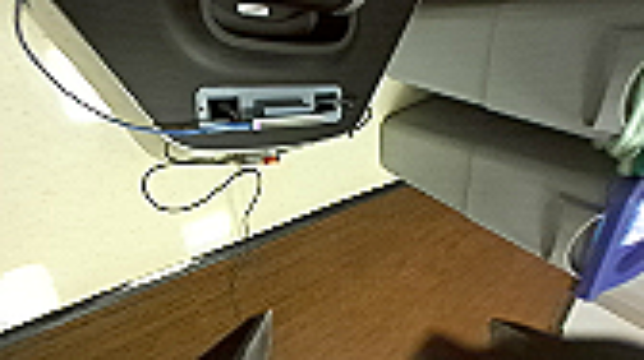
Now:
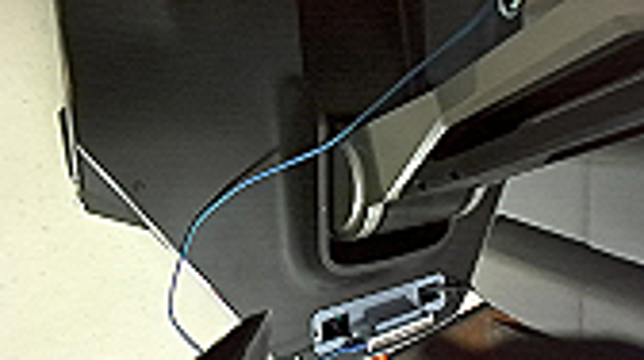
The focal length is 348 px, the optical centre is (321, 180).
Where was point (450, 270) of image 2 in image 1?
[350, 84]
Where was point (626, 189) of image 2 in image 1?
[521, 44]
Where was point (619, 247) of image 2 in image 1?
[508, 105]
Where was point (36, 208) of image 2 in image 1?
out of view
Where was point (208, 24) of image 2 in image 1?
out of view
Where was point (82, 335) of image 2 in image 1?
out of view
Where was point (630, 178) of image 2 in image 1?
[526, 31]
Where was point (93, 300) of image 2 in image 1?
out of view
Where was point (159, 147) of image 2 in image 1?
out of view
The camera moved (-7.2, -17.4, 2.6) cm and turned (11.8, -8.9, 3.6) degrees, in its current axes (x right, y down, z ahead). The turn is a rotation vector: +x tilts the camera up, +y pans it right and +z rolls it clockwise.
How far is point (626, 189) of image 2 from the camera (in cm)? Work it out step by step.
Match in image 1: (521, 44)
Lens distortion: small
Without the rotation = (521, 44) rotated by (-11.8, 8.9, -3.6) degrees = (577, 98)
Parallax in y = 98 - 189 = -91 px
Pixels from centre = 98 - 180 = -82 px
Depth = (focal length * move down - pixels from centre * move ahead) / parallax = (348 * (-17.4) - (-82) * 2.6) / (-91) = (-6055.2 - (-213.2)) / (-91) = -5842 / (-91) = 64.2 cm
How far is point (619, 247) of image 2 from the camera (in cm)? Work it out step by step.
Match in image 1: (508, 105)
Lens distortion: small
Without the rotation = (508, 105) rotated by (-11.8, 8.9, -3.6) degrees = (575, 160)
Parallax in y = 160 - 247 = -87 px
Pixels from centre = 160 - 180 = -20 px
Depth = (focal length * move down - pixels from centre * move ahead) / parallax = (348 * (-17.4) - (-20) * 2.6) / (-87) = (-6055.2 - (-52)) / (-87) = -6003.2 / (-87) = 69.0 cm
